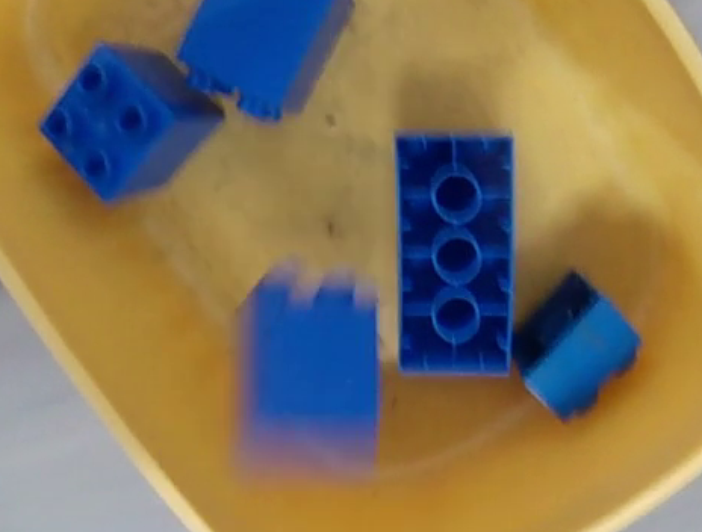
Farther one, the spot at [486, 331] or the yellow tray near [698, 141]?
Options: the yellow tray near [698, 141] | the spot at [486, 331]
the spot at [486, 331]
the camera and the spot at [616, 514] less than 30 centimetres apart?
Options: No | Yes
Yes
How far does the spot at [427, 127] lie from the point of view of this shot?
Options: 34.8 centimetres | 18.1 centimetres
18.1 centimetres
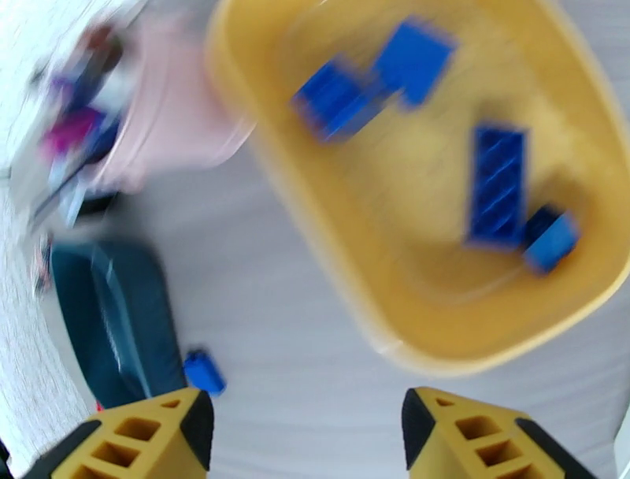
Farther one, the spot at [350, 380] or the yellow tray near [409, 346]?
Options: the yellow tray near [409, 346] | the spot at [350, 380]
the spot at [350, 380]
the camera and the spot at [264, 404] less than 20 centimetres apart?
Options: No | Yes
No
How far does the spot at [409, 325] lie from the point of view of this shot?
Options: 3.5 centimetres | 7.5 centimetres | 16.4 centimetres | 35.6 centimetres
16.4 centimetres
